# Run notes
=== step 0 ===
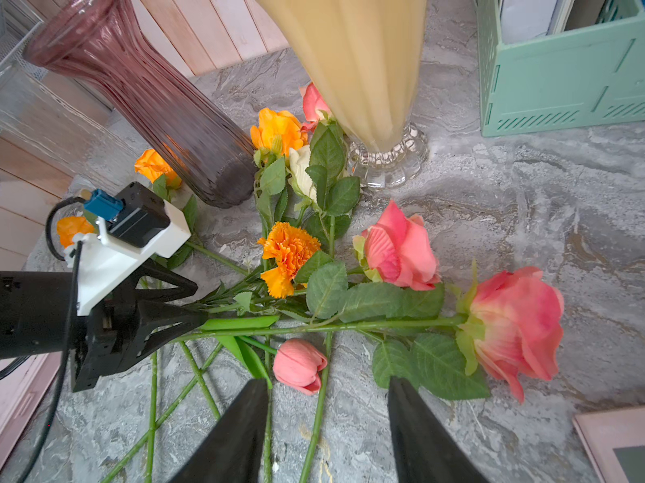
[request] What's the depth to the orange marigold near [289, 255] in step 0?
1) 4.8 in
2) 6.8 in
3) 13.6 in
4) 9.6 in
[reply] 4
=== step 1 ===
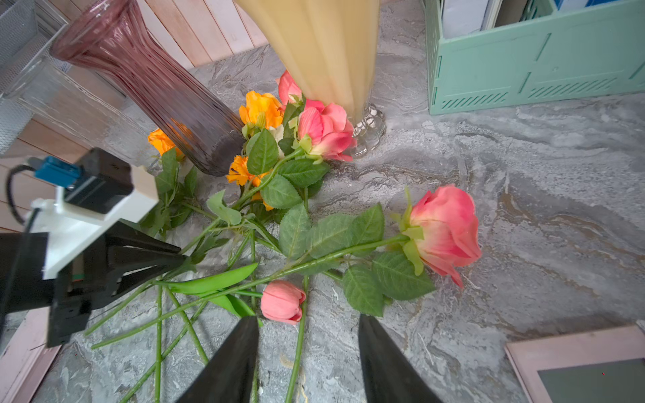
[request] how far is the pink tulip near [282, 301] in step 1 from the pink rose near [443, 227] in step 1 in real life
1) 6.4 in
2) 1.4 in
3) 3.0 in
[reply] 1
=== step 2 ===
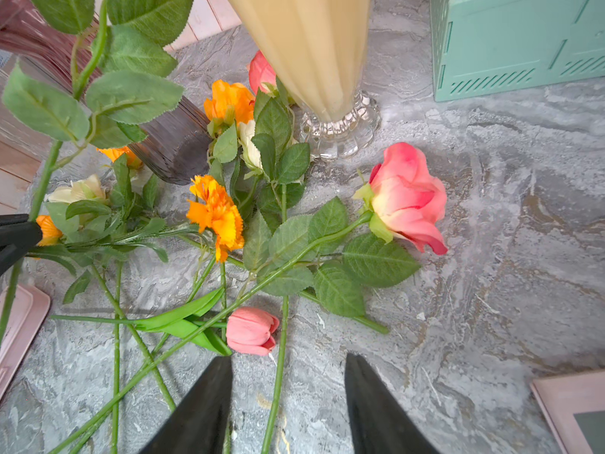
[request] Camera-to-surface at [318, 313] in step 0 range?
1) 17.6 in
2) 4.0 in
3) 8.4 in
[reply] 3
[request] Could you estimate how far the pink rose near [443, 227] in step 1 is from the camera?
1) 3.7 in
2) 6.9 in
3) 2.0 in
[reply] 2
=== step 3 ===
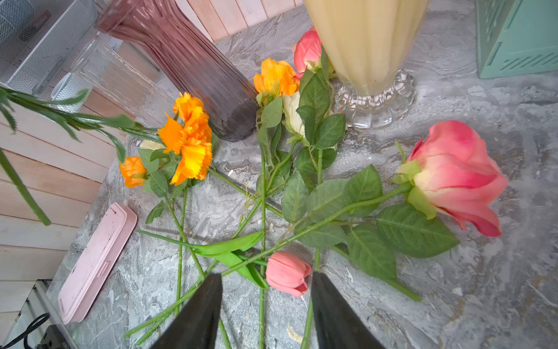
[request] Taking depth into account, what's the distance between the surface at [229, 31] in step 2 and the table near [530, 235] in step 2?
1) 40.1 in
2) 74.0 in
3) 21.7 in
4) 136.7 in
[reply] 3
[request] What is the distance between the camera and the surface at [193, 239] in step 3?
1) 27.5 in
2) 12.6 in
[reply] 2
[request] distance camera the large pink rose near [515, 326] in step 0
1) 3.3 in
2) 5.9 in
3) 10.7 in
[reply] 2
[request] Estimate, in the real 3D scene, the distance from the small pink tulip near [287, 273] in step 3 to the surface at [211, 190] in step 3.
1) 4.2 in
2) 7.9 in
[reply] 2
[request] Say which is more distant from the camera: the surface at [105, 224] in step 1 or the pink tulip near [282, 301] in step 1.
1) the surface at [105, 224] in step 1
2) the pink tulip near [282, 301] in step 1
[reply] 2
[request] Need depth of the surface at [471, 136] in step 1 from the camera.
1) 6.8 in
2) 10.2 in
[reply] 2
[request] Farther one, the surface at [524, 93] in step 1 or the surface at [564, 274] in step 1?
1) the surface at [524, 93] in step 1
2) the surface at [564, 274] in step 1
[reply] 1
